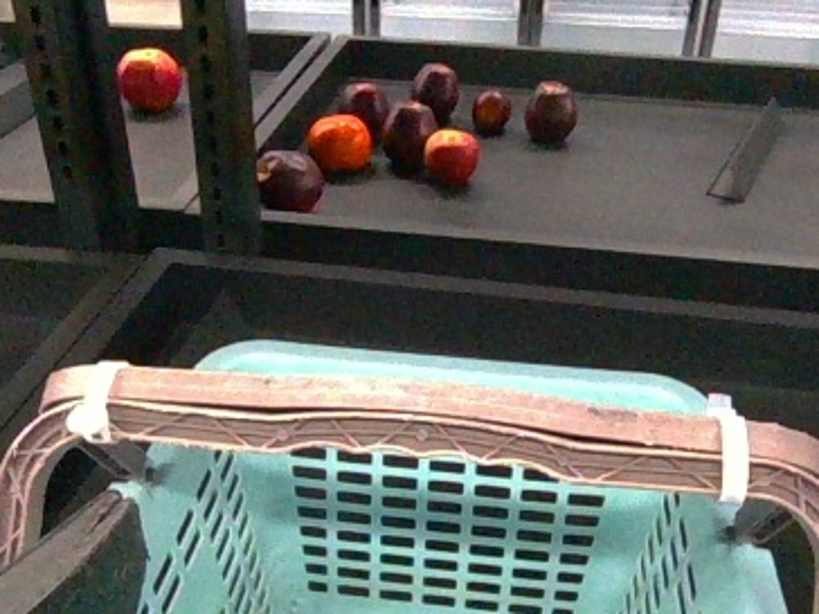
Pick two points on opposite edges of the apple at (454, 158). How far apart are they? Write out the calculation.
Actual size ≈ 7.3 cm
Opposite edges: (426, 151), (478, 164)
Apparent size = √((478 - 426)² + (164 - 151)²) = 54 px
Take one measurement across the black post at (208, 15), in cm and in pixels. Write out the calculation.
Actual size ≈ 5.2 cm
Opposite edges: (183, 18), (243, 13)
Apparent size = √((243 - 183)² + (18 - 13)²) = 60 px
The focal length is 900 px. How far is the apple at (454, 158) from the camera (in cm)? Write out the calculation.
Distance = focal length · actual size / apparent size = 900 · 7.3 / 54 = 121.7 cm
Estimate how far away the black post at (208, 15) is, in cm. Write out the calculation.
Distance = focal length · actual size / apparent size = 900 · 5.2 / 60 = 78.0 cm
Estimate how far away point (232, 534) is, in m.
0.505
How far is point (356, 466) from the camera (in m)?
0.533
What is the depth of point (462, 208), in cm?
118.2
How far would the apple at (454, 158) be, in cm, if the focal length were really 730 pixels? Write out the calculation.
Distance = focal length · actual size / apparent size = 730 · 7.3 / 54 = 98.7 cm
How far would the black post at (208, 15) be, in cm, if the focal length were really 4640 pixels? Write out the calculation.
Distance = focal length · actual size / apparent size = 4640 · 5.2 / 60 = 402.1 cm
